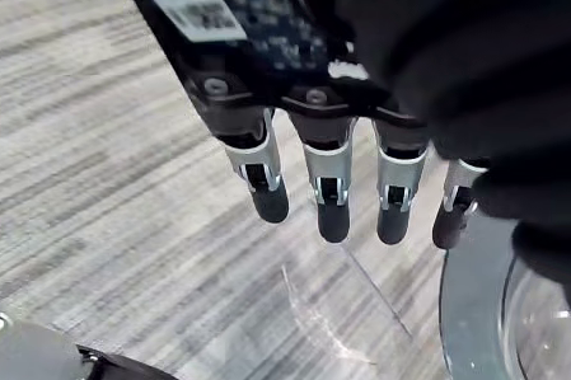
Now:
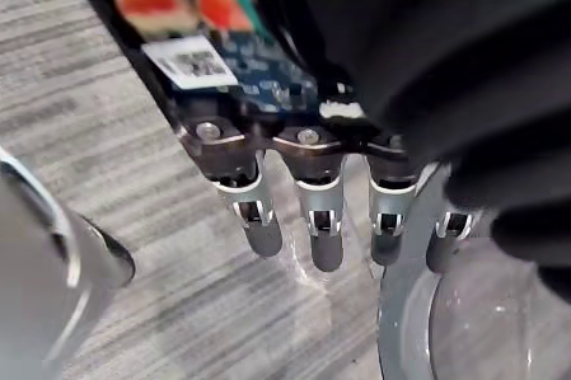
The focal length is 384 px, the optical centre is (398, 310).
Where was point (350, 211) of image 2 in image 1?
[369, 273]
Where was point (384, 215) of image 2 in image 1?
on the gripper
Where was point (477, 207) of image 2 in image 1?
on the gripper
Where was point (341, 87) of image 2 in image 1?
on the gripper
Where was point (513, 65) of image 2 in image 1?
on the gripper
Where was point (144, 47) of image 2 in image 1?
on the gripper
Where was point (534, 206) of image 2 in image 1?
on the gripper
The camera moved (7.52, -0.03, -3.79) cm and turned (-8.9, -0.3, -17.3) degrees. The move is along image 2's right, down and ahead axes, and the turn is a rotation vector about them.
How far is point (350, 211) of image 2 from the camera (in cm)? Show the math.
Match in image 1: (369, 273)
Lens distortion: small
Without the rotation = (369, 273) rotated by (8.9, 0.3, 17.3) degrees = (392, 205)
Shift in x = 392 - 350 = 42 px
Pixels from centre = 392 - 398 = -6 px
Depth = (focal length * move right - pixels from centre * move ahead) / shift = (384 * 7.52 - (-6) * (-3.79)) / 42 = (2887.68 - 22.74) / 42 = 2864.94 / 42 = 68.2 cm
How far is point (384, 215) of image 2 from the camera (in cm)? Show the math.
Match in image 1: it moves with the camera, so can't triangulate
Estimated depth ~ 15.0 cm
